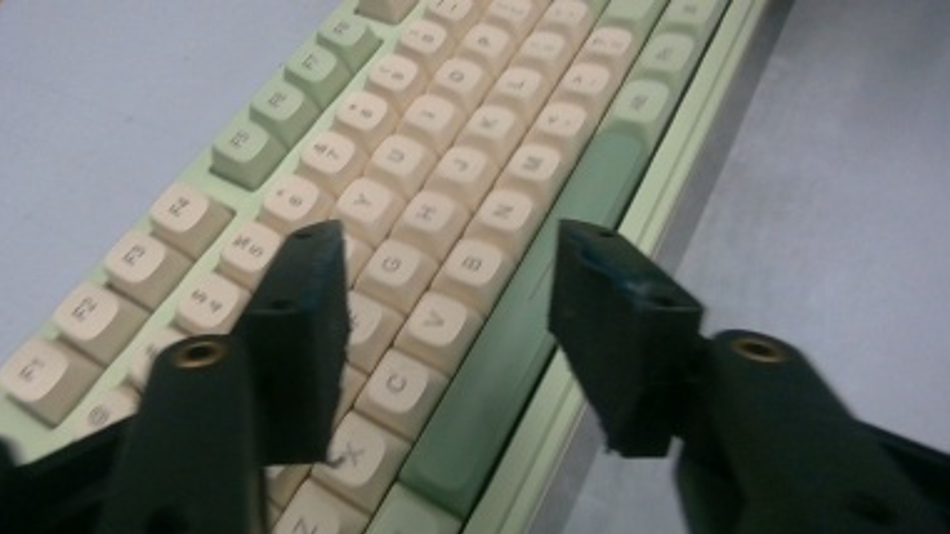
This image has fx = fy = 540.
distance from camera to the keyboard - 171 mm.
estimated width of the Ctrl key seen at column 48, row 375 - 20 mm.
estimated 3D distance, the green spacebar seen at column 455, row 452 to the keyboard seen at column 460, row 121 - 104 mm.
